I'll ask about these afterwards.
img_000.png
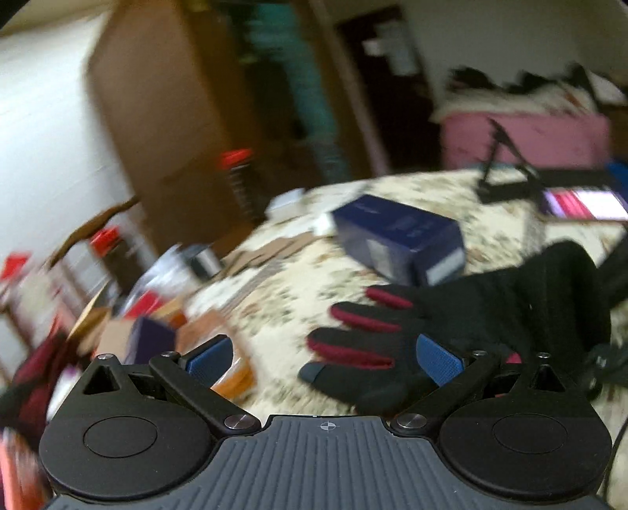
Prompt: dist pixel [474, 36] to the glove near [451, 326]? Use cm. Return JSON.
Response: {"estimate_cm": 297.5}

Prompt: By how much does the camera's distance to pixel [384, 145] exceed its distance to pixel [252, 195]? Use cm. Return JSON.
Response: {"estimate_cm": 197.3}

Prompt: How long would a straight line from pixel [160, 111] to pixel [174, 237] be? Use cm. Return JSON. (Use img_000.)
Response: {"estimate_cm": 59.6}

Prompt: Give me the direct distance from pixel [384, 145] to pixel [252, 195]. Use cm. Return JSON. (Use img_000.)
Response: {"estimate_cm": 230.8}

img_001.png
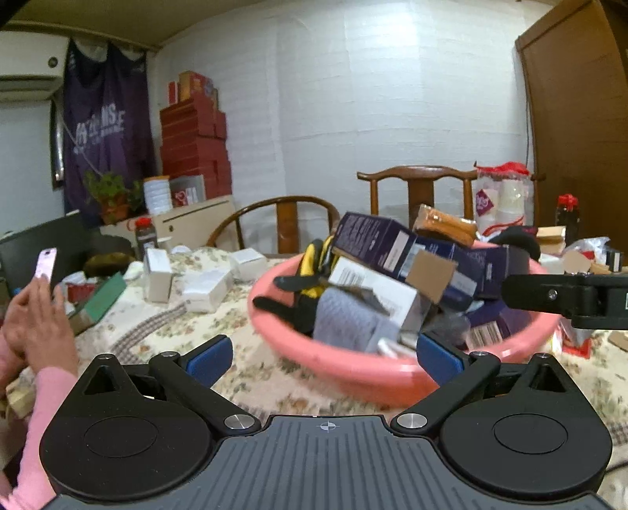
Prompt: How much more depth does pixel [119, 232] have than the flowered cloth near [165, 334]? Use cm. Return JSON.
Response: {"estimate_cm": 59.3}

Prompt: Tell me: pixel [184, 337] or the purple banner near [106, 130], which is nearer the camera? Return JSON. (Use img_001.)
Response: {"estimate": "pixel [184, 337]"}

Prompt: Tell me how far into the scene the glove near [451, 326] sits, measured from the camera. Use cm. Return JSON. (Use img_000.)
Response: {"estimate_cm": 19.6}

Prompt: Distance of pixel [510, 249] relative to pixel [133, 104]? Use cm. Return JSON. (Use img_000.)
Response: {"estimate_cm": 124.3}

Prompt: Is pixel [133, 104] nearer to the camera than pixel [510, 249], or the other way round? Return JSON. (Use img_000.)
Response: {"estimate": "pixel [510, 249]"}

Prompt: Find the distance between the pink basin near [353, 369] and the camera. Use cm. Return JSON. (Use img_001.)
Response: {"estimate_cm": 17.7}

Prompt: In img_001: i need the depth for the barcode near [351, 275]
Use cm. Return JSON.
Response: {"estimate_cm": 33.1}

